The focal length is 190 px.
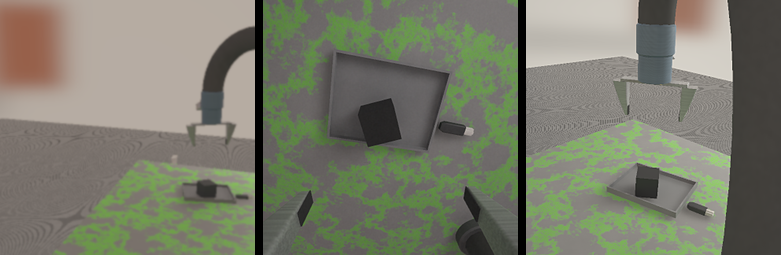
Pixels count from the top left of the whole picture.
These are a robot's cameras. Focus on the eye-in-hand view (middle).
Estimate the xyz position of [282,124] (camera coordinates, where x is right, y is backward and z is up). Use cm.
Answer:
(-16.9, -28.6, 0.5)

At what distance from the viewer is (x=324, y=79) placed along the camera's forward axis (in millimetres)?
267

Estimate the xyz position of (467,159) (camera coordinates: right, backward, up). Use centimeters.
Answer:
(13.5, -33.3, -5.7)

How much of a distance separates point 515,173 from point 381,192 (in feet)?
0.816

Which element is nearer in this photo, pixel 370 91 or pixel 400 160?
pixel 370 91

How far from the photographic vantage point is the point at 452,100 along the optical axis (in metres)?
0.292

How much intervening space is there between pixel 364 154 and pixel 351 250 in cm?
23.2

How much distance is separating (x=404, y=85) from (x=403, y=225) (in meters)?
0.282

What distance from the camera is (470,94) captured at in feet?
0.954

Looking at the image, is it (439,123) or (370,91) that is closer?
(370,91)

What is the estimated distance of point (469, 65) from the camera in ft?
0.904

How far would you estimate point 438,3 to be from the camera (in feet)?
0.802

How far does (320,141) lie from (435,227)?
0.288 metres

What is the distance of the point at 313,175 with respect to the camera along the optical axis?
1.058 ft

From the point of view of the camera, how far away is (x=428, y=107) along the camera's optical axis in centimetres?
29.0

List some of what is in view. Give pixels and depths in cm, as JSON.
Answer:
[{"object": "cube", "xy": [379, 122], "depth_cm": 24.3}, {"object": "plug", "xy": [455, 129], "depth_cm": 29.7}, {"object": "tray", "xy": [383, 83], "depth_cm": 27.2}]

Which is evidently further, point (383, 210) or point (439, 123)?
point (383, 210)

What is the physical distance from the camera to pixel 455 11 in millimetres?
249
